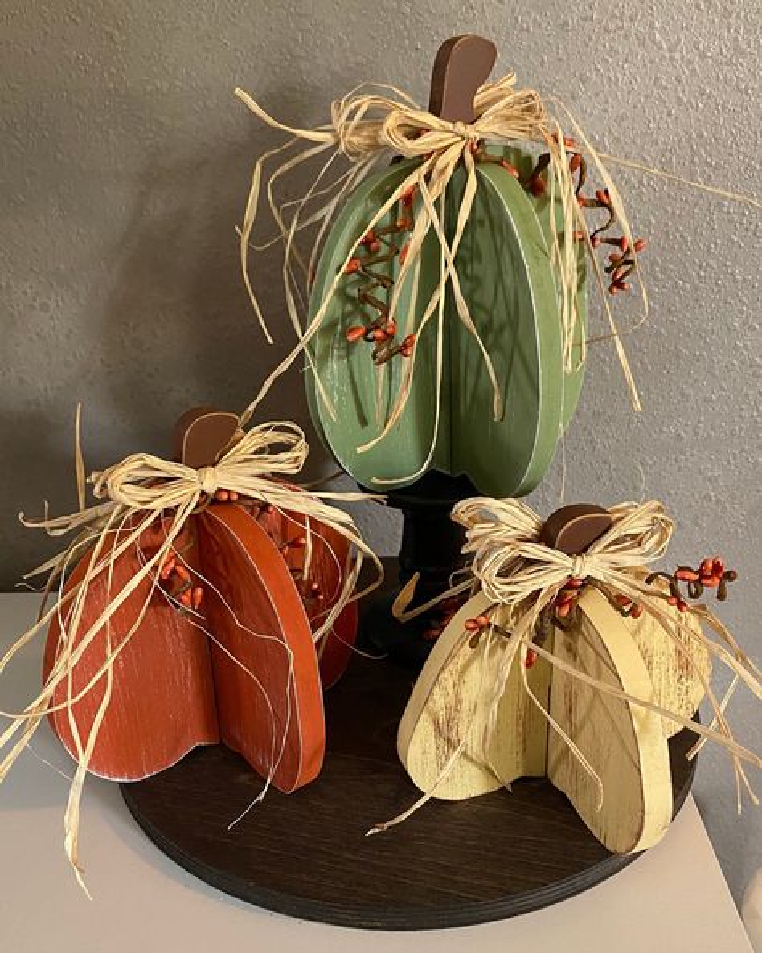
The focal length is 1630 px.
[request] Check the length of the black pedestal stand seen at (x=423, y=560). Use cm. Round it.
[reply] about 13 centimeters
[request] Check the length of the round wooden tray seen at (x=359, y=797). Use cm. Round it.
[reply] about 31 centimeters
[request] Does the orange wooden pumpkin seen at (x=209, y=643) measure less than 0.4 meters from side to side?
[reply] yes
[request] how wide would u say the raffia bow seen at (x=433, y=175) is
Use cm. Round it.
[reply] about 22 centimeters
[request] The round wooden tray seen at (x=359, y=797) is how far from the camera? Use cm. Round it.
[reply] about 96 centimeters
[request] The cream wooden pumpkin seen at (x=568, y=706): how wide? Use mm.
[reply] about 163 millimeters
